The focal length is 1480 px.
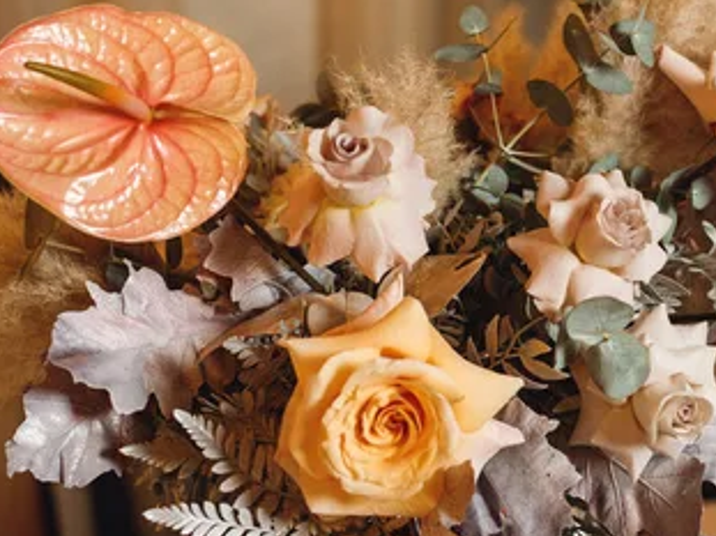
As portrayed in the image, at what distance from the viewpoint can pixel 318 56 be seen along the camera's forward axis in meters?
2.37

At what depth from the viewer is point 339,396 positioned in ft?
2.06

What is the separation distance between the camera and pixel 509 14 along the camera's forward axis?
85 centimetres

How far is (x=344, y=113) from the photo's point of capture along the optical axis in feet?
2.59

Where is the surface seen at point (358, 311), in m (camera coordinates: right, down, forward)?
(0.00, 0.02, 0.69)

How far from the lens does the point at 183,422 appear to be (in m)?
0.67

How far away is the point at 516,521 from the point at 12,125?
292 mm

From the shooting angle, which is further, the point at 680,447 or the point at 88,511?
the point at 88,511

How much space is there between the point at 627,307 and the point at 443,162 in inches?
4.6

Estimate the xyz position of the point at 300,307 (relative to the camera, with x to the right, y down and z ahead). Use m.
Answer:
(-0.03, 0.02, 0.70)

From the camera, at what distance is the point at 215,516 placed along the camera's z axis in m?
0.67

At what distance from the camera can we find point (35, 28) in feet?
2.27

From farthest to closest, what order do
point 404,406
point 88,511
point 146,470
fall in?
point 88,511 > point 146,470 > point 404,406

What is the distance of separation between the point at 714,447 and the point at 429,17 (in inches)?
67.1

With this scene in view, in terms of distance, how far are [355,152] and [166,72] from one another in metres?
0.12

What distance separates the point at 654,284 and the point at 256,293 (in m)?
0.19

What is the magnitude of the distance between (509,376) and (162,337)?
0.54 feet

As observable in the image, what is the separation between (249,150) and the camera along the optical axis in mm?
739

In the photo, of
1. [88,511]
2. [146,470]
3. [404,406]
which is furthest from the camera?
[88,511]

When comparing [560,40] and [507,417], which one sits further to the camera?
[560,40]

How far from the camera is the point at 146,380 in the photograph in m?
0.69

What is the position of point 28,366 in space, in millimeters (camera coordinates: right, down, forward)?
(-167, 50, 765)

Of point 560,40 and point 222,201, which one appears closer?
point 222,201
